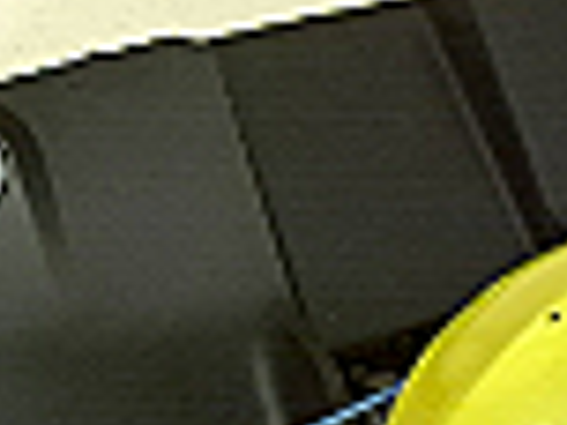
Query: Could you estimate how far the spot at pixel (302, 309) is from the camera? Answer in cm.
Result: 43.7cm
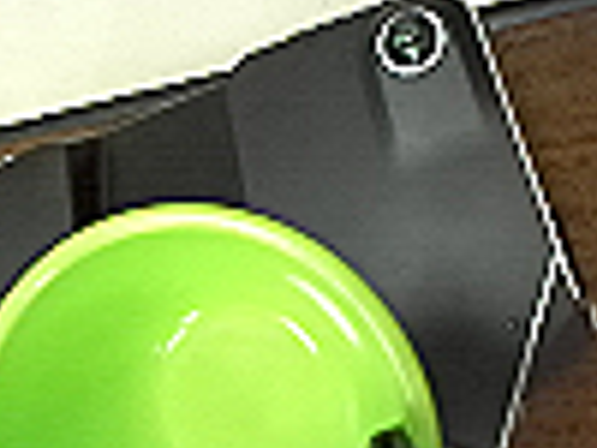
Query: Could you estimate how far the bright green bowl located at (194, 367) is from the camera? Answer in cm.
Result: 19.1cm
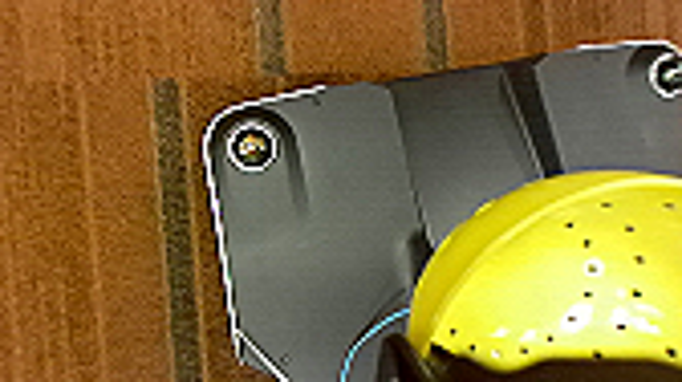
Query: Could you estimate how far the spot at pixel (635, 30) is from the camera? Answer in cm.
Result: 79.8cm
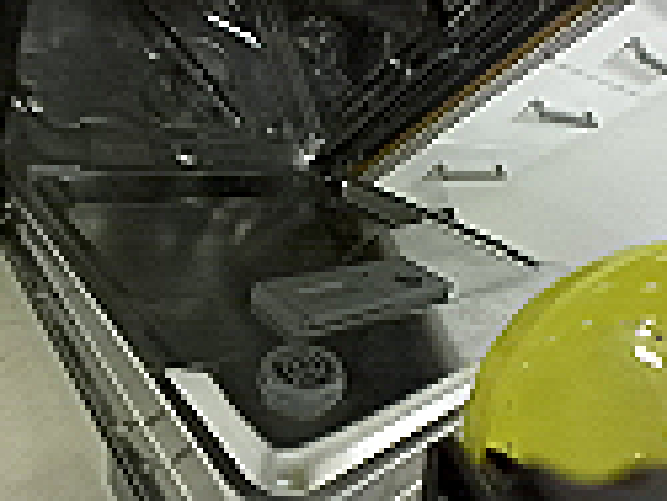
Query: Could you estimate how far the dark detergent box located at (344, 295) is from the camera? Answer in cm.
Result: 47.1cm
